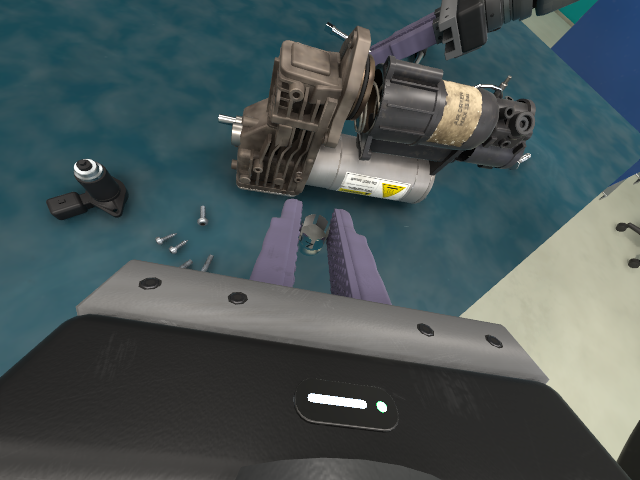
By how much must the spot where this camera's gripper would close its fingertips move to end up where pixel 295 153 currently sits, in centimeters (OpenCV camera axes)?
(-2.1, -7.2, 8.2)

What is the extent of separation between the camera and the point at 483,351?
2.80 inches

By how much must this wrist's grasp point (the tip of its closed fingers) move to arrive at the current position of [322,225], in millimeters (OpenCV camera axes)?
(5, 4, -5)

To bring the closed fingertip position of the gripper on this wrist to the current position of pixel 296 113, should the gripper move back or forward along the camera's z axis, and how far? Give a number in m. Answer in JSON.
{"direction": "forward", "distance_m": 0.037}

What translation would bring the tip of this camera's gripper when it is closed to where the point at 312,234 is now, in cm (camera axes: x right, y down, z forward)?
(-0.1, 1.0, -0.4)

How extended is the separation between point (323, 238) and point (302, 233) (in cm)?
1.3

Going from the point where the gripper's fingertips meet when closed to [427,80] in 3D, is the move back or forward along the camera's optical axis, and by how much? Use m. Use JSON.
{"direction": "forward", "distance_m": 0.027}

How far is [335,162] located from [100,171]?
0.682ft

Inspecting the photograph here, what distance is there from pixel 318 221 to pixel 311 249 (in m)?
0.019

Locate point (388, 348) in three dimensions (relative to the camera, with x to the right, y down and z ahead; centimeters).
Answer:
(1.6, 2.6, 6.4)

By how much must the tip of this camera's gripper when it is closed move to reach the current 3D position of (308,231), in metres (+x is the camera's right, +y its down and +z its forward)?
(-0.004, 0.008, -0.004)

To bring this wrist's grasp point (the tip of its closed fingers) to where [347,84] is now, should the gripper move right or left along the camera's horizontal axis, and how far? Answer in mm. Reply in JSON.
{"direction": "right", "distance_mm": 23}

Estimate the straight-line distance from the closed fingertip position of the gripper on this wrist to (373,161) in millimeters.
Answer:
136

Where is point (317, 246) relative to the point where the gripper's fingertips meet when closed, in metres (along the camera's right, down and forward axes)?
(0.002, 0.017, -0.011)

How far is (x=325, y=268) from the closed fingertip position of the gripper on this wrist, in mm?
116

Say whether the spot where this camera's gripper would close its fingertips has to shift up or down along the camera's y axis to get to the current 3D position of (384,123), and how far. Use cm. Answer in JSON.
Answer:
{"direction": "up", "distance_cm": 8.2}

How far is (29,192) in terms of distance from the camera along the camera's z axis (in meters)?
0.248

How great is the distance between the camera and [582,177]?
1.594 ft

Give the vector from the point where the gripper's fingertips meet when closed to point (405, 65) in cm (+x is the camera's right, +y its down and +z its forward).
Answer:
(6.8, -11.8, 1.8)

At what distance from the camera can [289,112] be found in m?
0.214
